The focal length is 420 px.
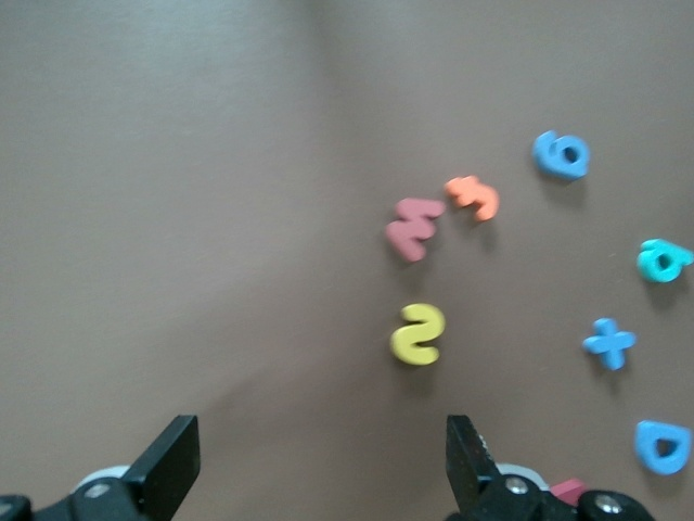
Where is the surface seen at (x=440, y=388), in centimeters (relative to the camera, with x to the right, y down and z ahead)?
(5.1, 6.9, 23.6)

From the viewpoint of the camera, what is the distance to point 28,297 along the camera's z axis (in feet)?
0.653

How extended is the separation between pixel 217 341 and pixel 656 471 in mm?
273

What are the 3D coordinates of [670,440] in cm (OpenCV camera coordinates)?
(19.8, 10.8, 25.8)

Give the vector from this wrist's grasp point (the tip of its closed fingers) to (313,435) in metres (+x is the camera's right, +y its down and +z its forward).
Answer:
(-0.009, 0.028, 0.057)

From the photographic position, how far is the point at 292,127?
22.9 centimetres

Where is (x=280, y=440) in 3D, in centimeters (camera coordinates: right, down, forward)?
(-3.6, 9.1, 21.8)

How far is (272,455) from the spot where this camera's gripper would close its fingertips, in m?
0.070

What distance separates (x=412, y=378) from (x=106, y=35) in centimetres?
24.2

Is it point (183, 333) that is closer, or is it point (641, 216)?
point (183, 333)

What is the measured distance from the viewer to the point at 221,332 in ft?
0.706

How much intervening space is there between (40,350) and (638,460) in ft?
1.122

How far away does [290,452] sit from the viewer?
21.8cm

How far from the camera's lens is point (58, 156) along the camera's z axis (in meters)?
0.205

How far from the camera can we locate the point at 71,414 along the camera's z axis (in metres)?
0.200

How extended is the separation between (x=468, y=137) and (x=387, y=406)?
16.2 cm

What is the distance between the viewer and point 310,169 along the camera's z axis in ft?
0.753

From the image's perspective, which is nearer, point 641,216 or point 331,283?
point 331,283

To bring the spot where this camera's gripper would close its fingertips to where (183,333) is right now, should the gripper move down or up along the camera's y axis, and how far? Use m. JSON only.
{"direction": "up", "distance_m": 0.028}

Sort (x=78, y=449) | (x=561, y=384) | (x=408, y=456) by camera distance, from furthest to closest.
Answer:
(x=561, y=384) > (x=408, y=456) > (x=78, y=449)

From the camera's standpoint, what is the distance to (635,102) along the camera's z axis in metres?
0.275

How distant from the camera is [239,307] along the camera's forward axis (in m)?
0.218

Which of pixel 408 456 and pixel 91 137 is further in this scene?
pixel 408 456

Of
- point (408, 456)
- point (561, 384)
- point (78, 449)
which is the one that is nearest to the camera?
point (78, 449)

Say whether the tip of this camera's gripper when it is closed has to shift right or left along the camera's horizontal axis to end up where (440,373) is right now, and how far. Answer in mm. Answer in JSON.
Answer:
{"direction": "right", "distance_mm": 61}

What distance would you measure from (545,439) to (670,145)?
0.209m

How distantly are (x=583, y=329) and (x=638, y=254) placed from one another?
0.063 m
